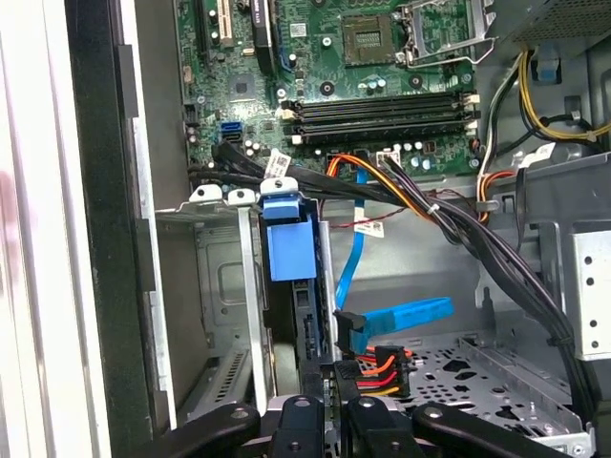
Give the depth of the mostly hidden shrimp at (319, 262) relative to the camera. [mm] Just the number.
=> No mostly hidden shrimp in view.
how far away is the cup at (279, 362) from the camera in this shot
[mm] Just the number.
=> Not in frame.
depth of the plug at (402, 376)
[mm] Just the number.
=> 184
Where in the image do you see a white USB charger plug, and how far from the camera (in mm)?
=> Not found.
